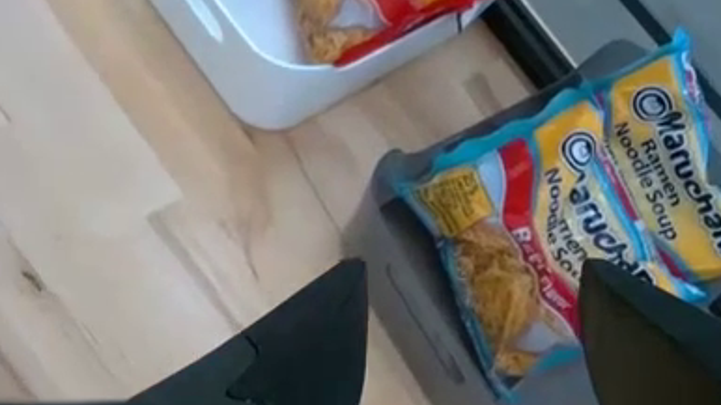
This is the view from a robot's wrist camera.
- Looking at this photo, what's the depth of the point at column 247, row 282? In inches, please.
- About 11.9 in.
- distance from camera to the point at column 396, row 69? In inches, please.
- Estimated at 14.6 in.
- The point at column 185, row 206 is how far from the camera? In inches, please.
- Somewhere near 12.1 in.
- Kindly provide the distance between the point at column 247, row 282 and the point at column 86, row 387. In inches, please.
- Somewhere around 3.1 in.
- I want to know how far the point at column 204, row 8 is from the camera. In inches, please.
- Somewhere near 11.0 in.
